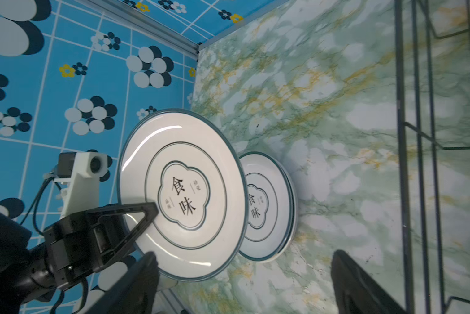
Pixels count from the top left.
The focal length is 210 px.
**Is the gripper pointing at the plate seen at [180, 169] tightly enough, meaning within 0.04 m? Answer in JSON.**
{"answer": false}

